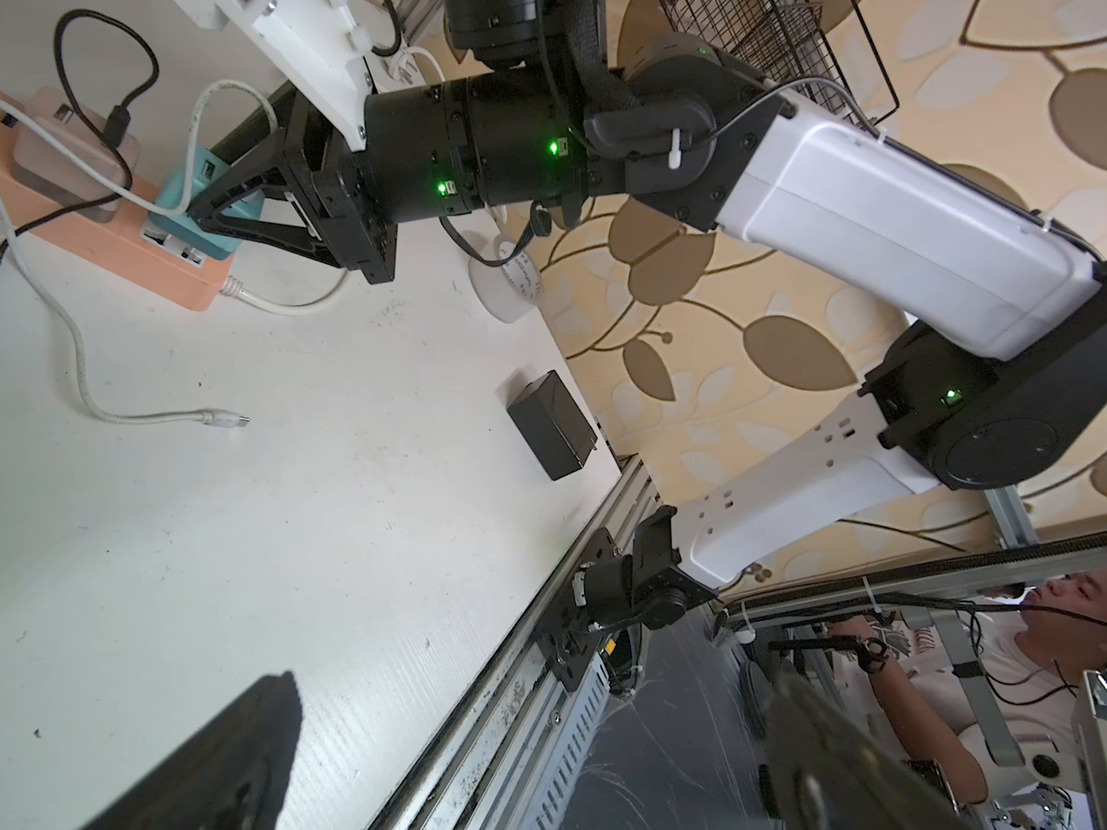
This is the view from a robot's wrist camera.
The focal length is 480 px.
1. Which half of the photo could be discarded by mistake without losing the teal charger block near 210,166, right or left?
right
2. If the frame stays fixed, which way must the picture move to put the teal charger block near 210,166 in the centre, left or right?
right
